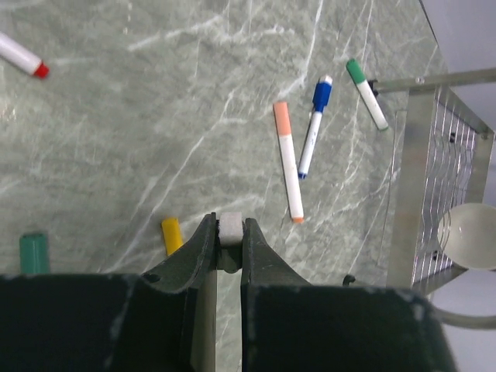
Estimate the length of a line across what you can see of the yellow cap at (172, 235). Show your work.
Actual size ≈ 1.3 cm
Edge pixels: (163, 237), (182, 234)
Apparent size = √((182 − 163)² + (237 − 234)²) = 19 px
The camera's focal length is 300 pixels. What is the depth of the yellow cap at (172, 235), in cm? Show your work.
Depth = focal length × actual size ÷ apparent size = 300 × 1.3 ÷ 19 = 20.5 cm
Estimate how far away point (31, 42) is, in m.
0.160
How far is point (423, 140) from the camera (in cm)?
35.9
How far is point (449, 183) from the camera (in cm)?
65.9
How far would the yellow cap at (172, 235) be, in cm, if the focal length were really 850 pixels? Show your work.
Depth = focal length × actual size ÷ apparent size = 850 × 1.3 ÷ 19 = 58.2 cm
